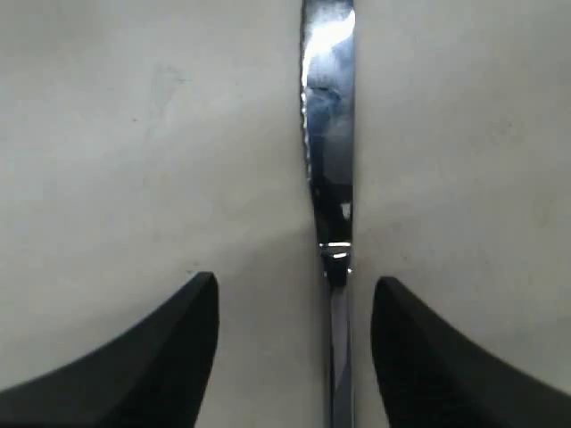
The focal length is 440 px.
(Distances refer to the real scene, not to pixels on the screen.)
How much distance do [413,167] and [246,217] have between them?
5.7cm

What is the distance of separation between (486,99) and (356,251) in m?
0.064

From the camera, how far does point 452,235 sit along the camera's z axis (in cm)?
14.8

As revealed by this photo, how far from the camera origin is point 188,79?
0.456ft

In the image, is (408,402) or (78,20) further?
(78,20)

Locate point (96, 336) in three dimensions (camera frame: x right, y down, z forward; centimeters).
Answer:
(-6.4, 4.8, 15.0)

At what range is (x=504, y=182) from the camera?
14.5cm

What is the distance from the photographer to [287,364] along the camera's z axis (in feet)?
0.503

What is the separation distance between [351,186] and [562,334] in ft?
0.298

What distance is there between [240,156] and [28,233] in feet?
0.241

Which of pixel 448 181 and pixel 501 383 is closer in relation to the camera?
pixel 501 383

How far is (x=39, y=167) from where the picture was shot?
142 mm

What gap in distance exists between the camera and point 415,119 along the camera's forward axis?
142 millimetres

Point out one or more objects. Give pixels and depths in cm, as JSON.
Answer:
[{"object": "steel knife", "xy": [330, 160], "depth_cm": 14.1}]

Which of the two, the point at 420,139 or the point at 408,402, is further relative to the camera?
the point at 420,139

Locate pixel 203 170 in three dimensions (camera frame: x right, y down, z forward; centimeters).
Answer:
(-2.6, -0.8, 14.3)

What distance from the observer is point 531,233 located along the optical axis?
0.148m

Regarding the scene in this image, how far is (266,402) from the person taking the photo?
0.509 feet
